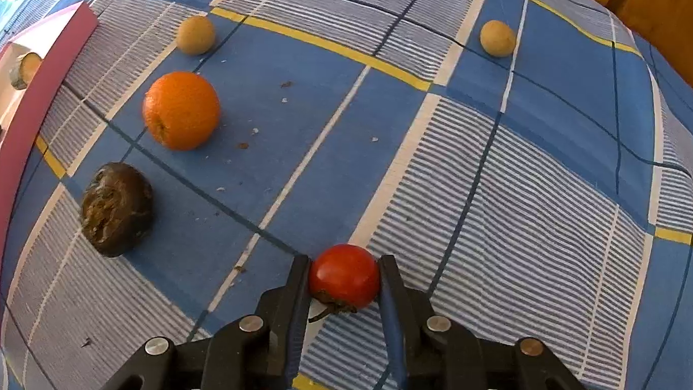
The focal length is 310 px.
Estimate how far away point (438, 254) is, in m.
0.129
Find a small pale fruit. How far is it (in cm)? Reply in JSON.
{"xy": [497, 39], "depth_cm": 16.2}
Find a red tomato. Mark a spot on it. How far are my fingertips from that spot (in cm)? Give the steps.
Where the fingertips would meet: pixel (345, 267), depth ≈ 12.9 cm
Red tomato: pixel (345, 278), depth ≈ 10.4 cm
Ahead = object depth − fingertip depth = 10.4 − 12.9 = -2.5 cm
Right of the fingertips ≈ 0.0 cm
Down from the fingertips ≈ -0.3 cm
Distance = √(ahead² + right² + down²) = √((-2.5)² + 0.0² + (-0.3)²) = 2.5 cm
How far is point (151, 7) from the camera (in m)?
0.198
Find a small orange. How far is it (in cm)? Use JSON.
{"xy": [181, 106], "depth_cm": 12.5}
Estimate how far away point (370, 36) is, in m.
0.177
